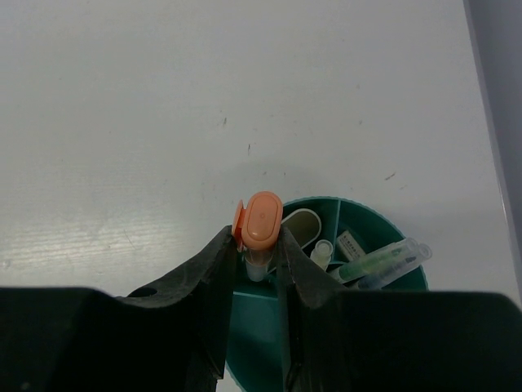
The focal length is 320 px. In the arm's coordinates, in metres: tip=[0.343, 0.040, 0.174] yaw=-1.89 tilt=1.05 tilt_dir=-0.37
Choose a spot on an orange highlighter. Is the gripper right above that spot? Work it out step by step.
Orange highlighter: pixel (256, 226)
Spot straight below the gripper: (255, 234)
Error right in the picture ≈ -0.002 m
Error up in the picture ≈ 0.002 m
Picture right, in the arm's axes = (cos(yaw), sin(yaw)) = (cos(-1.89), sin(-1.89)) = (-0.314, -0.949)
Picture up, in the arm's axes = (-sin(yaw), cos(yaw)) = (0.949, -0.314)
Move = error right * picture right + error up * picture up = -0.002 * (-0.314, -0.949) + 0.002 * (0.949, -0.314) = (0.003, 0.001) m
Goal = tip + move = (0.343, 0.040) + (0.003, 0.001) = (0.346, 0.041) m
Length of the move = sqrt(0.003^2 + 0.001^2) = 0.003 m
Lined up (within 0.02 m)? 0.003 < 0.02, so yes
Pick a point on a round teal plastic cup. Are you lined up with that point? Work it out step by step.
Round teal plastic cup: pixel (254, 365)
Spot straight below the gripper: (255, 234)
Error right in the picture ≈ 0.004 m
Error up in the picture ≈ -0.092 m
Picture right, in the arm's axes = (cos(yaw), sin(yaw)) = (cos(-1.89), sin(-1.89)) = (-0.314, -0.949)
Picture up, in the arm's axes = (-sin(yaw), cos(yaw)) = (0.949, -0.314)
Move = error right * picture right + error up * picture up = 0.004 * (-0.314, -0.949) + (-0.092) * (0.949, -0.314) = (-0.089, 0.025) m
Goal = tip + move = (0.343, 0.040) + (-0.089, 0.025) = (0.254, 0.065) m
Length of the move = sqrt((-0.089)^2 + 0.025^2) = 0.092 m
Lined up (within 0.02 m)? 0.092 >= 0.02, so no
